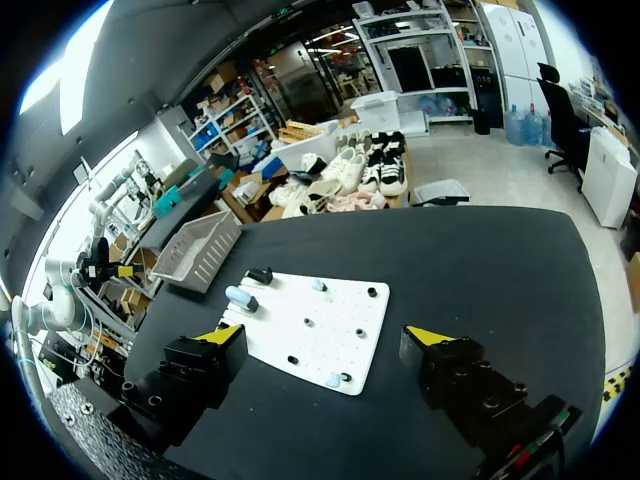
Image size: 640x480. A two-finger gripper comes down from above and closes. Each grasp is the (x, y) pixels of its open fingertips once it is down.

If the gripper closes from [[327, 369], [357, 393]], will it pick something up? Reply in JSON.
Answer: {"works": true}

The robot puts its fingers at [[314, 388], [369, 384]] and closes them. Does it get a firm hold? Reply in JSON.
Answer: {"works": true}

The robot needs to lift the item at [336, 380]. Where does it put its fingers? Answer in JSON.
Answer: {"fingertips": [[329, 373], [354, 389]]}

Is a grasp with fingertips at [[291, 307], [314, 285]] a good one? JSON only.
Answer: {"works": false, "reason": "finger_hits_object"}

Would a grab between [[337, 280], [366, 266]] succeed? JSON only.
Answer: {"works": false, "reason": "misses"}

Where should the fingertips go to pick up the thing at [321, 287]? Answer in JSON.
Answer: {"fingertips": [[319, 297], [322, 277]]}

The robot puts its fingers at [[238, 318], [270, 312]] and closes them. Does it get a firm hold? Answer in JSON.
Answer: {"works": false, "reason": "misses"}

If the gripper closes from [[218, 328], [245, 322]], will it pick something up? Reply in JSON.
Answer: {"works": false, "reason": "misses"}

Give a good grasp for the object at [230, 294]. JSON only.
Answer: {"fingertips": [[239, 313], [251, 290]]}

